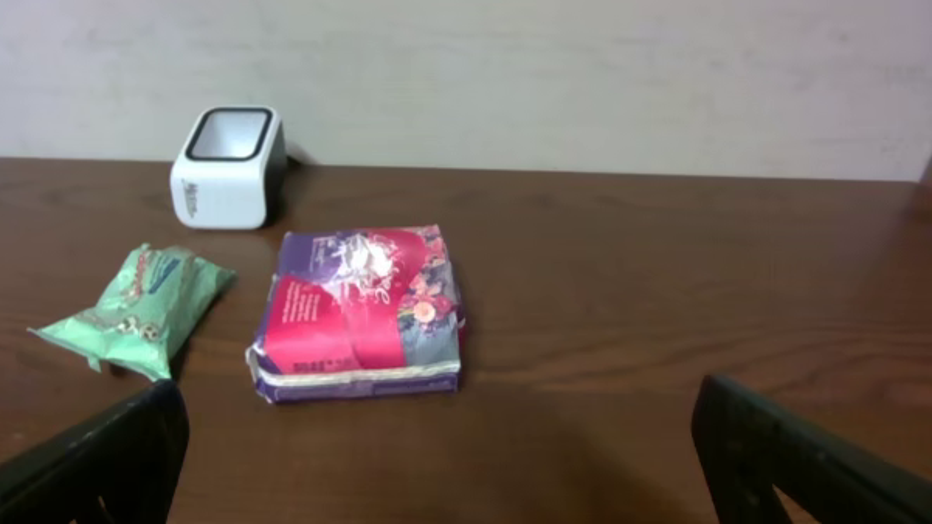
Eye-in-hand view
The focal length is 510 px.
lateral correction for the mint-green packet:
Left
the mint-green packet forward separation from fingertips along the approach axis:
185 mm
